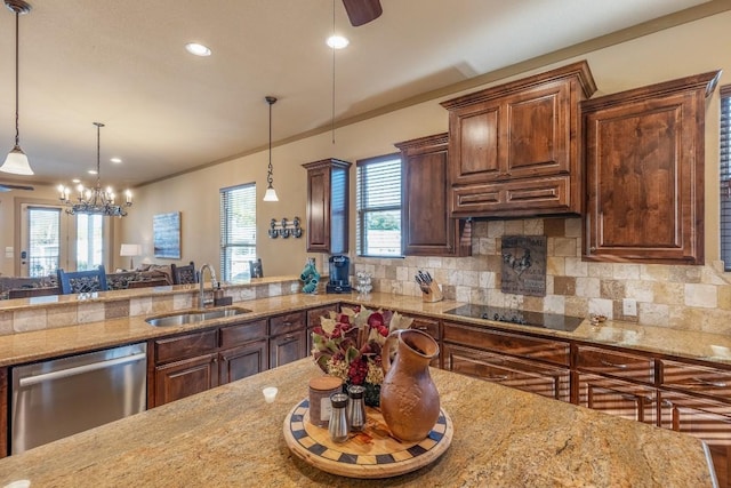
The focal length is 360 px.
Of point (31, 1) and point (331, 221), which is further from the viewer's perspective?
point (331, 221)

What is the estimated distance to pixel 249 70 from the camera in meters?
3.06

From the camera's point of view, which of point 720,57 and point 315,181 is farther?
point 315,181

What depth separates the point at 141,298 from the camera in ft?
9.08

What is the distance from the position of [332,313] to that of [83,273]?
11.3 feet

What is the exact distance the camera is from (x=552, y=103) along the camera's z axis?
2.37 m

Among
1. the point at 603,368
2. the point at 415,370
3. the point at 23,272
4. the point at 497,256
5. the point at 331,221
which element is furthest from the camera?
the point at 23,272

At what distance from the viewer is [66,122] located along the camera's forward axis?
428 cm

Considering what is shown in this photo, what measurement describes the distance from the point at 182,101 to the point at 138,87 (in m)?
0.41

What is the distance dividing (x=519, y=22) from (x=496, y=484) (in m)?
2.71

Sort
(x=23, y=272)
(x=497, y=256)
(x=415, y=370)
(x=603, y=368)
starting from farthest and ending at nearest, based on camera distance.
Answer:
(x=23, y=272) > (x=497, y=256) > (x=603, y=368) > (x=415, y=370)

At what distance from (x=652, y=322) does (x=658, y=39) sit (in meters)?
1.90

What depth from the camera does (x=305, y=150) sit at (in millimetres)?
4727

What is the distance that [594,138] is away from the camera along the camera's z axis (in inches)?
93.0

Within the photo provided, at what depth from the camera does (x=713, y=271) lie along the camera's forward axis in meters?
2.19

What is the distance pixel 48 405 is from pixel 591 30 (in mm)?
4056

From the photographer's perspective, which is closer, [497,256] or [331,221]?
[497,256]

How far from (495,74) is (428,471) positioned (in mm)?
3171

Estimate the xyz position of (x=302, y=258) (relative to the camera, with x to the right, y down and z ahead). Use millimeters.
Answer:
(-833, 195, 4699)

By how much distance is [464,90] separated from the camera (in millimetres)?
3287

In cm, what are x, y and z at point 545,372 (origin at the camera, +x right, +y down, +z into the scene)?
(115, 81, 228)

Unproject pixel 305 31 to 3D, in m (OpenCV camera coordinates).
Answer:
(-0.42, -1.49, 2.51)

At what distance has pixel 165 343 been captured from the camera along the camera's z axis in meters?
2.31
